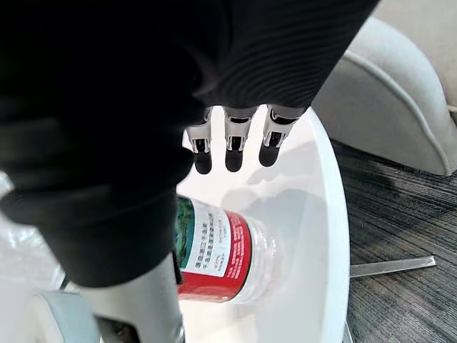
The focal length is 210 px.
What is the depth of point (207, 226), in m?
0.132
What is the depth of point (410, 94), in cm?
26.0
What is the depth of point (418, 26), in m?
0.262
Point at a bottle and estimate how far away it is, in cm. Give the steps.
Position in the image: (226, 249)
Edges: (221, 301), (229, 212)
Apparent span = √((229 − 221)² + (301 − 212)²) = 89 px
Physical span ≈ 6.0 cm
Distance = focal length × physical span ÷ apparent span = 210 × 6.0 ÷ 89 = 14.2 cm
